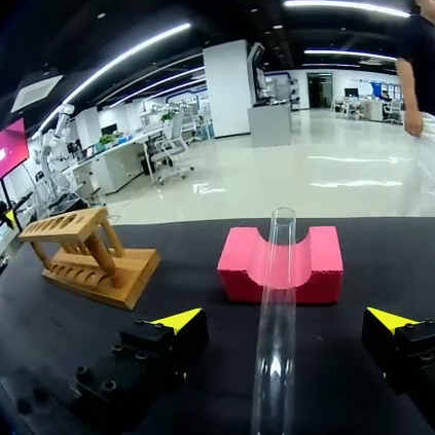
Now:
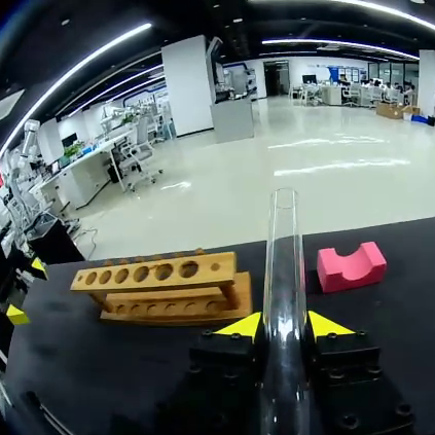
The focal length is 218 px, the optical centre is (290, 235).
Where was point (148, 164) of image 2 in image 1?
[182, 160]
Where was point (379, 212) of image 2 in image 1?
hidden
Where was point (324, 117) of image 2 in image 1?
[365, 132]
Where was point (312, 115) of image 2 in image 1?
[352, 129]
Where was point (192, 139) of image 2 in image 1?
[229, 141]
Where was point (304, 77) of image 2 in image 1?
[346, 90]
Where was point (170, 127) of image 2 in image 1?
[208, 127]
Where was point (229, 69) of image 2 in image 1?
[273, 77]
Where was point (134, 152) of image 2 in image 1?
[168, 148]
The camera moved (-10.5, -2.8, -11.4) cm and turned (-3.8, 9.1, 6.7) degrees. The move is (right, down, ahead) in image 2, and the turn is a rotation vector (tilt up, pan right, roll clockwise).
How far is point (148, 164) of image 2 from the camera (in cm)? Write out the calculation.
In image 1: (182, 160)
Lens distortion: too large to triangulate
Estimated depth: about 300.9 cm
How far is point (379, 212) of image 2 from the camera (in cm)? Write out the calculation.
In image 1: hidden, so can't triangulate
Estimated depth: about 175.3 cm
